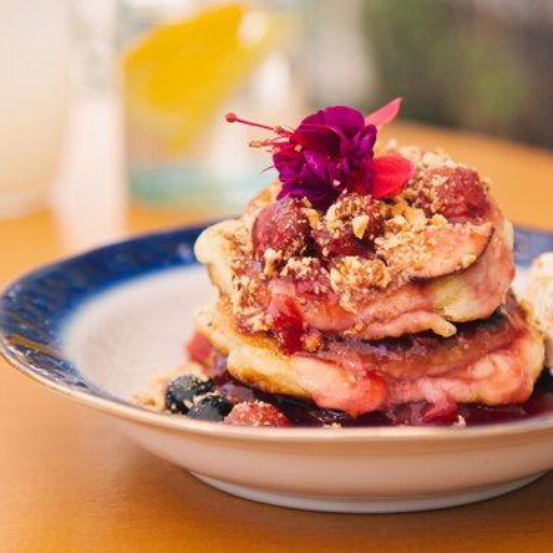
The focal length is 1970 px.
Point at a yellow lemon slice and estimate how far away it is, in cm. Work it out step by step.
Position in the image: (190, 72)
Edges: (129, 134), (257, 8)
Apparent size = √((257 − 129)² + (134 − 8)²) = 180 px
Real size ≈ 8.0 cm
Depth = focal length × real size / apparent size = 1970 × 8.0 / 180 = 87.6 cm
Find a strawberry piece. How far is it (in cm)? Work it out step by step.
Position in the image: (257, 415)
Edges: (229, 413), (289, 421)
Apparent size = √((289 − 229)² + (421 − 413)²) = 61 px
Real size ≈ 1.7 cm
Depth = focal length × real size / apparent size = 1970 × 1.7 / 61 = 54.9 cm
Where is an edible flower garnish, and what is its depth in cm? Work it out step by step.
Position in the image: (334, 155)
Edges: (226, 120), (412, 164)
Apparent size = √((412 − 226)² + (164 − 120)²) = 191 px
Real size ≈ 5.6 cm
Depth = focal length × real size / apparent size = 1970 × 5.6 / 191 = 57.8 cm
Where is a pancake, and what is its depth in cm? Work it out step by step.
Position in the image: (390, 363)
Edges: (227, 360), (540, 366)
Apparent size = √((540 − 227)² + (366 − 360)²) = 313 px
Real size ≈ 8.9 cm
Depth = focal length × real size / apparent size = 1970 × 8.9 / 313 = 56.0 cm
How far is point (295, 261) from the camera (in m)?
0.567
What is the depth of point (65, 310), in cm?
62.5
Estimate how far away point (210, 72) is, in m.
0.875
